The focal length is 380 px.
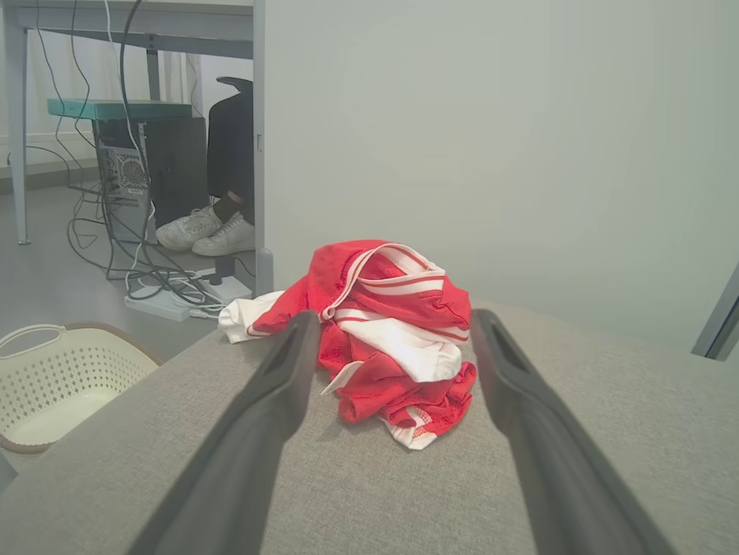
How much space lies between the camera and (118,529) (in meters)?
0.217

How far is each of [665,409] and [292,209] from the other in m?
0.787

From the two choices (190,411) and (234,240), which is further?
(234,240)

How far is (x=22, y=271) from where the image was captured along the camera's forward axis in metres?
1.300

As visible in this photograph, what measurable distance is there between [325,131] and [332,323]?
59.8 cm

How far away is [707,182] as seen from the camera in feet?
1.909

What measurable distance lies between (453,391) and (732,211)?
65.0 centimetres

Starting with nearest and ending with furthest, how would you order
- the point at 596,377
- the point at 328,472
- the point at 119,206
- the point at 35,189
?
the point at 328,472, the point at 596,377, the point at 119,206, the point at 35,189

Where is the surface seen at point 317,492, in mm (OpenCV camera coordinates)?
(-32, 133, 231)

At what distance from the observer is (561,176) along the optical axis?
2.186 ft

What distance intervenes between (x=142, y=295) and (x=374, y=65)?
96.4 cm

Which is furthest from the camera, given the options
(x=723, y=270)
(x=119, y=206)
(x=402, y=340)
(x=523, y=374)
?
(x=119, y=206)

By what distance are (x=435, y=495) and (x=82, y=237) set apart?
71.11 inches

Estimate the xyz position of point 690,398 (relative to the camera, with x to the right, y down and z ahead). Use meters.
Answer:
(0.306, 0.115, 0.325)

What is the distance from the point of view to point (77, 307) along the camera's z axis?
1137mm

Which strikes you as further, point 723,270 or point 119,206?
point 119,206

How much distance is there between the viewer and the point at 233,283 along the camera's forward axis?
1343 millimetres

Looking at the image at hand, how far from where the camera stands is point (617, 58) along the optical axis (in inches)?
22.80

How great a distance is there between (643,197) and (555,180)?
152 millimetres

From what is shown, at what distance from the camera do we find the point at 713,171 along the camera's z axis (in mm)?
574

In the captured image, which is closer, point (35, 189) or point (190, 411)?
point (190, 411)

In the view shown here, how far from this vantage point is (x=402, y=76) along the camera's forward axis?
0.713m

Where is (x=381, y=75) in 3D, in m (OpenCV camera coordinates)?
(0.024, -0.379, 0.726)
